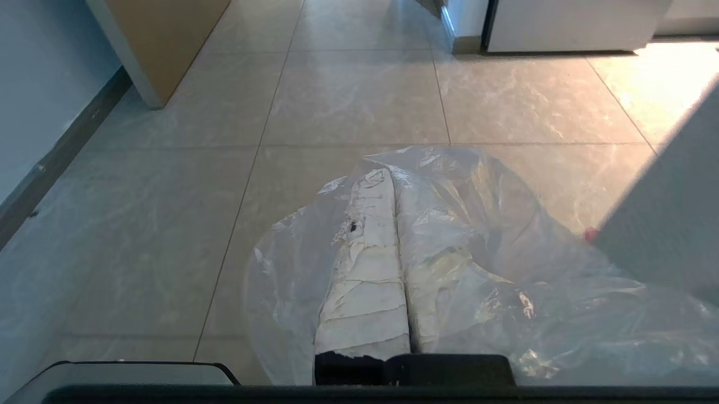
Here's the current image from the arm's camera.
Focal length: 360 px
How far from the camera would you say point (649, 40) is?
About 54.8 inches
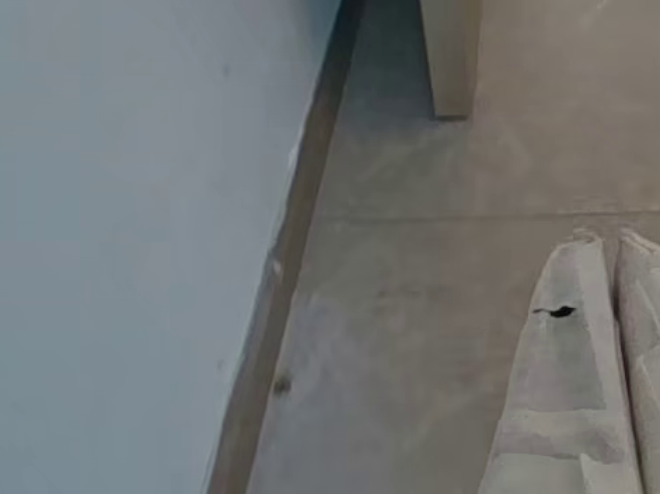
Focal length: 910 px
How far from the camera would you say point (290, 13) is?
About 46.3 inches
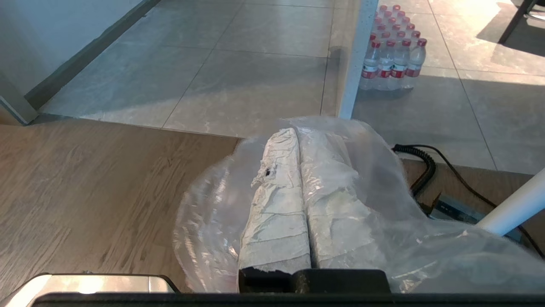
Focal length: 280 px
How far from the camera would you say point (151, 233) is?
About 31.4 inches
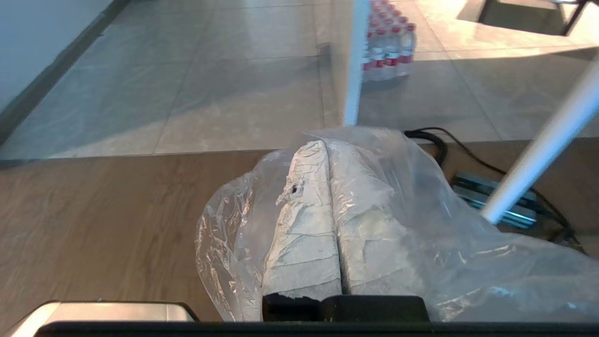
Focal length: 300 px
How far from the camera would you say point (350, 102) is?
About 35.8 inches
